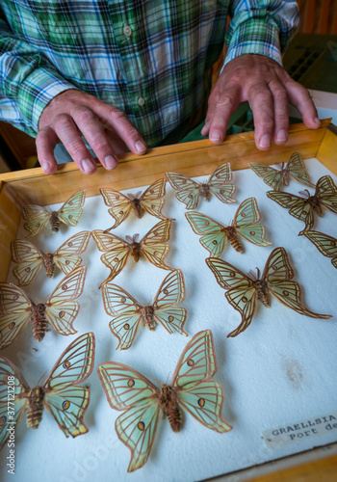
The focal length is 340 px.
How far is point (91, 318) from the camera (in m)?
0.24
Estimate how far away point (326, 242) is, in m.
0.26
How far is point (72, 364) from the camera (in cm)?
21.2
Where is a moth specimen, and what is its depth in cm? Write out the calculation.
Position in the image: (165, 397)
Endpoints: (116, 421), (216, 371)
Size in the image = √((216 − 116)² + (421 − 371)²) = 112 px
Actual size ≈ 6.6 cm
Distance = focal length × actual size ÷ size in the image = 340 × 6.6 ÷ 112 = 20.0 cm
